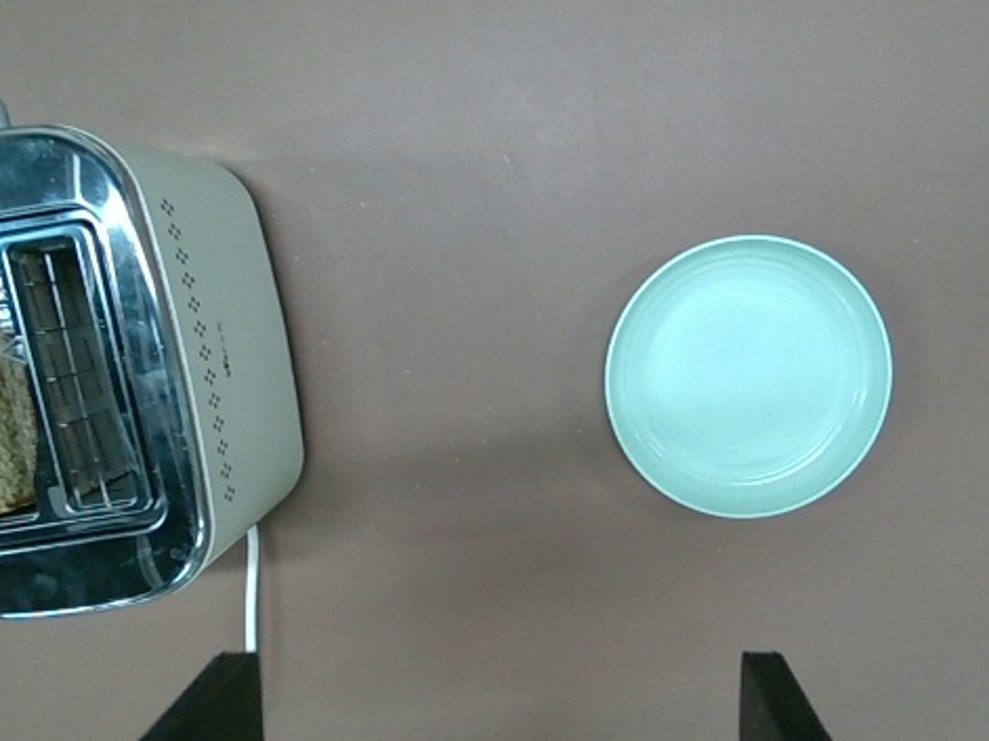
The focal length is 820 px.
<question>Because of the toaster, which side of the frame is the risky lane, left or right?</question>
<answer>left</answer>
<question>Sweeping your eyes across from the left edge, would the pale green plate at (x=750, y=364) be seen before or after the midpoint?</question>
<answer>after</answer>
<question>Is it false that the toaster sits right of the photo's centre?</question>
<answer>yes</answer>
